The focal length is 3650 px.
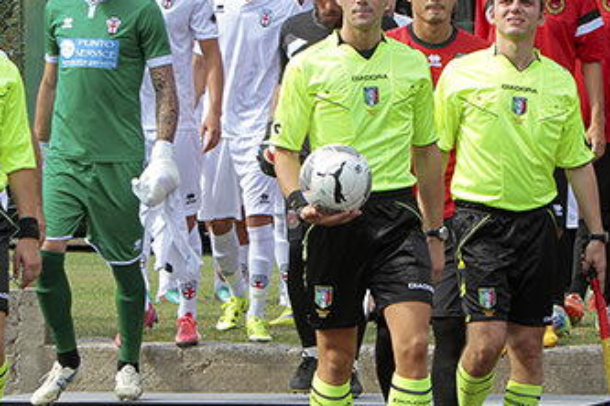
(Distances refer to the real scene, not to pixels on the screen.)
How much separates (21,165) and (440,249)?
1.91 m

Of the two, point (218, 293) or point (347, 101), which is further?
point (218, 293)

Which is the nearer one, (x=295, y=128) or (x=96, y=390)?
(x=295, y=128)

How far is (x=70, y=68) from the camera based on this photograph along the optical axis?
62.6 ft

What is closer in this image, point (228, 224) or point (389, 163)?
point (389, 163)

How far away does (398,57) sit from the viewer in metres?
15.1

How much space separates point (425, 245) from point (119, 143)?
4460 millimetres

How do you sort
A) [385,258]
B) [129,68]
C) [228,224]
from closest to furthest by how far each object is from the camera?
[385,258] → [129,68] → [228,224]

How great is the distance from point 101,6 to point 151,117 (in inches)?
94.3

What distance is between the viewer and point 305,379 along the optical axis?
63.0 ft

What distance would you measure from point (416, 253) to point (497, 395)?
5037 millimetres

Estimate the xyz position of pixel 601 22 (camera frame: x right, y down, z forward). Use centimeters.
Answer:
(160, -97, 1963)

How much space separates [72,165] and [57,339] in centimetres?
92

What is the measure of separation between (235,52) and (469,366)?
21.8 ft

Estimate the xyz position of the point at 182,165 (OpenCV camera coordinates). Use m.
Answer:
(-0.72, -0.22, 21.49)

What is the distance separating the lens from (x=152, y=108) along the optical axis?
70.2 ft

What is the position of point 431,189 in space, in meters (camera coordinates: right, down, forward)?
(0.53, -0.06, 15.37)

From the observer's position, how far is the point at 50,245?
18.9m

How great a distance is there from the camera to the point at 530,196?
1593 centimetres

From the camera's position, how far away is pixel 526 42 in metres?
16.1

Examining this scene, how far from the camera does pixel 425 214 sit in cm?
1544

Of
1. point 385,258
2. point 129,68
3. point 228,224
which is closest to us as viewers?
point 385,258

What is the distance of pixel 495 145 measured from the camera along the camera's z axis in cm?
1592
